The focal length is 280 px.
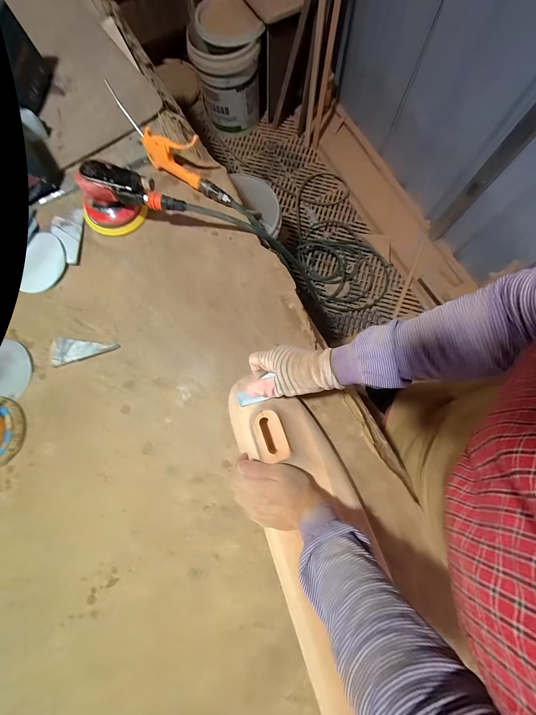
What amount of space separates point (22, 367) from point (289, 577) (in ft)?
1.783

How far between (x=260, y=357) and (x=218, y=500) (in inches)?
9.26

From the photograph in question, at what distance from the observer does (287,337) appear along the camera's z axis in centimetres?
48.6

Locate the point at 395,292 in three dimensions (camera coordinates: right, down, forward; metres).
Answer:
(0.630, -0.324, 1.372)

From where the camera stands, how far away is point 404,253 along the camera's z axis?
4.715 ft

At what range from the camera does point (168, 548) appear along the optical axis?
42.1 cm

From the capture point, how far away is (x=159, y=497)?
17.08 inches

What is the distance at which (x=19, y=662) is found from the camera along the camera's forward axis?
39.6 centimetres

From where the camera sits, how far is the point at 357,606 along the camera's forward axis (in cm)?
23.3

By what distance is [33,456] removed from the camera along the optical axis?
0.447 meters

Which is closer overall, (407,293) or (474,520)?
(474,520)

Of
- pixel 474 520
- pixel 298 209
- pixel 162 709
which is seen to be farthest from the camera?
pixel 298 209

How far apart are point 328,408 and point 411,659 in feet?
0.953

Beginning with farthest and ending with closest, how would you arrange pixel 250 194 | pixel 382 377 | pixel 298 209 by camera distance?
1. pixel 298 209
2. pixel 250 194
3. pixel 382 377

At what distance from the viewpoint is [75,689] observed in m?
0.389

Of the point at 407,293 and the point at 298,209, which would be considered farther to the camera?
the point at 298,209

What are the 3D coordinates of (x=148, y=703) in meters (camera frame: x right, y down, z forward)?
(-0.167, 0.484, 0.387)

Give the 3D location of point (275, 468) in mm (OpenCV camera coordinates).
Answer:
(10, 146, 364)

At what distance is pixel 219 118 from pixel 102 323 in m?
1.583

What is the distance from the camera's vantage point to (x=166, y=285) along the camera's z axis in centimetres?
50.5

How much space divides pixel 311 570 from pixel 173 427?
0.925ft

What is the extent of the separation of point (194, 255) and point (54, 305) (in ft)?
0.873
